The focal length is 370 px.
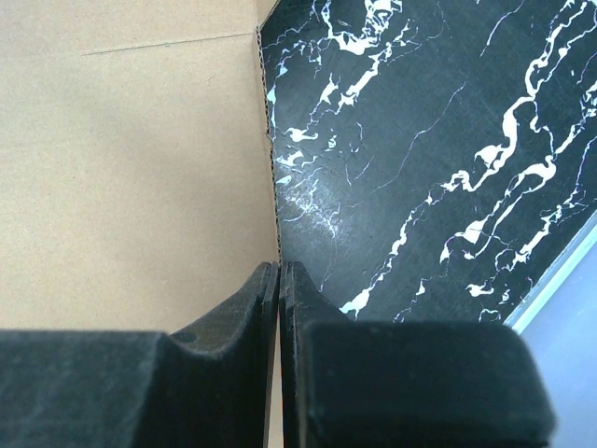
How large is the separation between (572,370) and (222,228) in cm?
28.4

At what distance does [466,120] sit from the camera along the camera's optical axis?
0.28 metres

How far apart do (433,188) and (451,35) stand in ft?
0.38

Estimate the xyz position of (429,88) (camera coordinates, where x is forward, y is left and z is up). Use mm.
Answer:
(279, -100, 106)

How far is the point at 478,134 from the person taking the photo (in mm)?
286

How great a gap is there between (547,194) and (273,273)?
0.900 ft

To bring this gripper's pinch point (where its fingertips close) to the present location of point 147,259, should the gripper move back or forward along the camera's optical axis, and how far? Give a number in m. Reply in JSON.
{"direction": "forward", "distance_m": 0.045}

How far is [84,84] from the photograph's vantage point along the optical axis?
178mm

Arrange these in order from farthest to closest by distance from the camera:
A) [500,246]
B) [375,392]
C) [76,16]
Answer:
[500,246] > [76,16] > [375,392]

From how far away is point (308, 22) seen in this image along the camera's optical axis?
10.48 inches

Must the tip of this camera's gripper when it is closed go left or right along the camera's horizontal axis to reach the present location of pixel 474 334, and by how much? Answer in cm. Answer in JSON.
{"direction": "right", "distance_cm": 2.4}

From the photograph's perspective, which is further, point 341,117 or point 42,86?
point 341,117

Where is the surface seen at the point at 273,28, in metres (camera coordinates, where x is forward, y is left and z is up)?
(0.264, 0.018, 0.144)

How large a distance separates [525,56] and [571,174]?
101 mm

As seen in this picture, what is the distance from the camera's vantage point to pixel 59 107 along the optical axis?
182 mm

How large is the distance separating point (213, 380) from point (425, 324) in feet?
0.08

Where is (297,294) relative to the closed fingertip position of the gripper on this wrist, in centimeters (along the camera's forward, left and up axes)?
(-4.6, -0.7, -0.2)

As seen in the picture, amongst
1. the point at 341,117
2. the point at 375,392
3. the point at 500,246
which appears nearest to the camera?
the point at 375,392

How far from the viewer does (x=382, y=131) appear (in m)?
0.28

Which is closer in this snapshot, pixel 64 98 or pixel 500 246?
pixel 64 98

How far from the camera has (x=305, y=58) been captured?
26.8 cm

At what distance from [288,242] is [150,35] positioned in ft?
0.53

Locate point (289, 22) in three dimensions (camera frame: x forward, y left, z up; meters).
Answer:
(0.265, 0.007, 0.149)

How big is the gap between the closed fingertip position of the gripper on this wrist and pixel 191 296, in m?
0.07

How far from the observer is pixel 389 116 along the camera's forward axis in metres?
0.28

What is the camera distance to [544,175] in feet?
0.96

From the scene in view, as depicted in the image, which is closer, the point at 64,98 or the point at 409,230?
the point at 64,98
